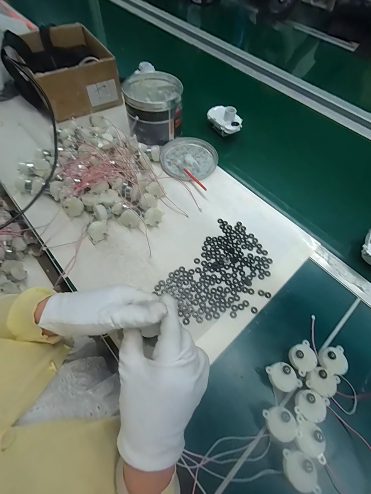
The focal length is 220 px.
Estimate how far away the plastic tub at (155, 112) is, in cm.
51.1
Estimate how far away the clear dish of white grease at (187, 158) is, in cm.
50.6
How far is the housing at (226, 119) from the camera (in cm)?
54.8
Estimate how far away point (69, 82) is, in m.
0.51
